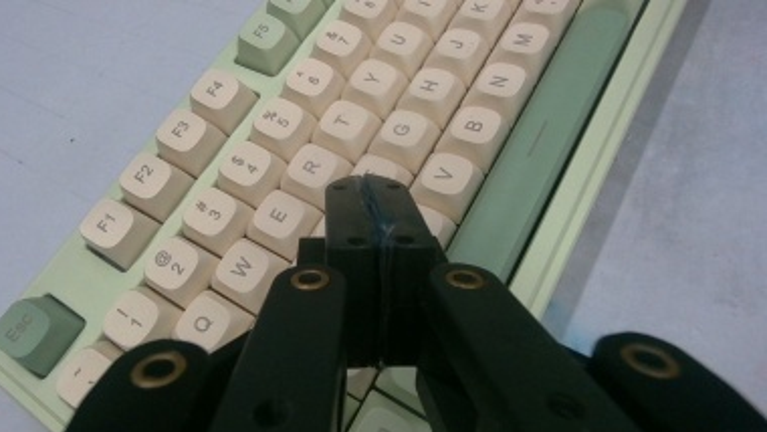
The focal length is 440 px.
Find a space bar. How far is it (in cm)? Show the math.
Position in the image: (503, 214)
Edges: (521, 117), (573, 143)
Span in the image = √((573 − 521)² + (143 − 117)²) = 58 px
Real span ≈ 1.7 cm
Distance = focal length × real span ÷ span in the image = 440 × 1.7 ÷ 58 = 12.9 cm
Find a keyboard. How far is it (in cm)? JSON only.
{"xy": [469, 97], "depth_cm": 13.8}
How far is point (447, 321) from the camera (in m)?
0.071
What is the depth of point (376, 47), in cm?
15.1
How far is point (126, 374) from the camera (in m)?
0.061
